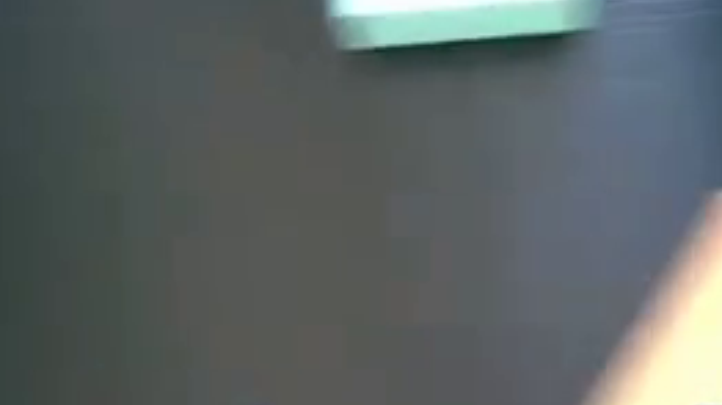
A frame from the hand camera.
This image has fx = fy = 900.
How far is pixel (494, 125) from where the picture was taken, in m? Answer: 0.229 m.
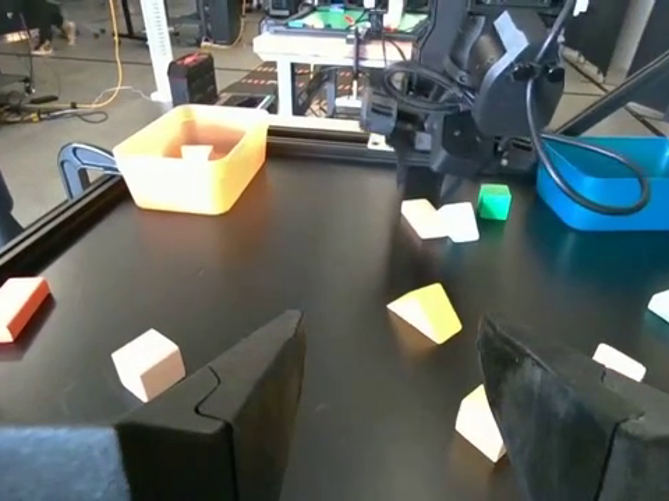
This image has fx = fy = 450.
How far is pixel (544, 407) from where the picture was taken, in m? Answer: 0.075 m.
